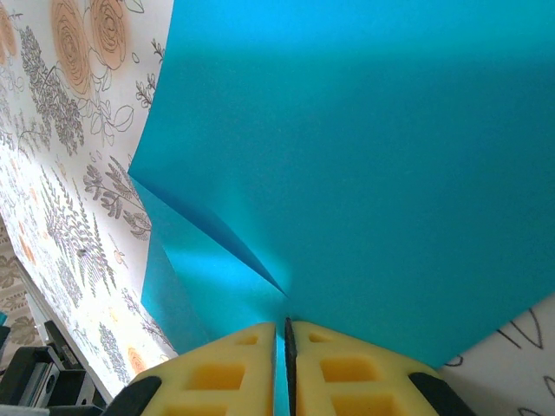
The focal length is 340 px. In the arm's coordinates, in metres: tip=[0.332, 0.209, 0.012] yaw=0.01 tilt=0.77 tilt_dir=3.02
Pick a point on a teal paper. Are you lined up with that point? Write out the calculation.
Teal paper: pixel (368, 140)
Spot straight below the gripper: (288, 333)
Offset right in the image ≈ 0.022 m
Offset up in the image ≈ 0.055 m
Image right, in the arm's axes = (cos(yaw), sin(yaw)) = (cos(0.01), sin(0.01)) = (1.000, 0.010)
Image up, in the arm's axes = (-sin(yaw), cos(yaw)) = (-0.010, 1.000)
Move = offset right * image right + offset up * image up = 0.022 * (1.000, 0.010) + 0.055 * (-0.010, 1.000) = (0.021, 0.055) m
New position = tip + move = (0.332, 0.209) + (0.021, 0.055) = (0.353, 0.264) m
Length of the move = sqrt(0.021^2 + 0.055^2) = 0.059 m
Lined up (within 0.02 m)? 0.059 >= 0.02, so no
